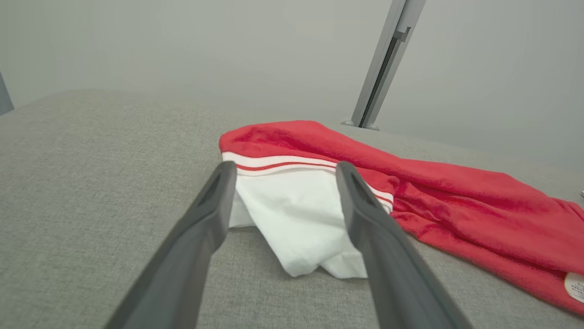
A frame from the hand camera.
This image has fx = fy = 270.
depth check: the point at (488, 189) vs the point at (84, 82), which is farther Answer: The point at (84, 82)
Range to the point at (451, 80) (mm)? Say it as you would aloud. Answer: Six hundred seventy-five millimetres
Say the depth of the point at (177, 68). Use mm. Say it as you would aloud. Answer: Six hundred sixty-eight millimetres
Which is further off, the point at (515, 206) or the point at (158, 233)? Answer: The point at (515, 206)
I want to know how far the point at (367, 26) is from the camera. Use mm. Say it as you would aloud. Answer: Six hundred millimetres
